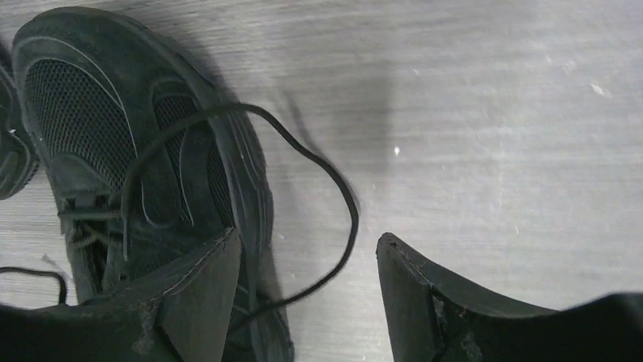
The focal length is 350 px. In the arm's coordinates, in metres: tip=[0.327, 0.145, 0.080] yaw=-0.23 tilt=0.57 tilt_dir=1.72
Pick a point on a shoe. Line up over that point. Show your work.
Shoe: pixel (3, 162)
Going straight down, the gripper lands at: (334, 187)
Offset right in the picture ≈ -0.197 m
Offset up in the picture ≈ 0.012 m
Picture right, in the arm's axes = (cos(yaw), sin(yaw)) = (cos(-0.23), sin(-0.23)) = (0.974, -0.228)
Picture up, in the arm's axes = (-sin(yaw), cos(yaw)) = (0.228, 0.974)
Move = offset right × picture right + offset up × picture up = -0.197 × (0.974, -0.228) + 0.012 × (0.228, 0.974) = (-0.189, 0.057) m
New position = tip + move = (0.327, 0.145) + (-0.189, 0.057) = (0.138, 0.202) m
Distance to move = √((-0.189)² + 0.057²) = 0.197 m
Already lined up (within 0.02 m)? 0.197 ≥ 0.02, so no
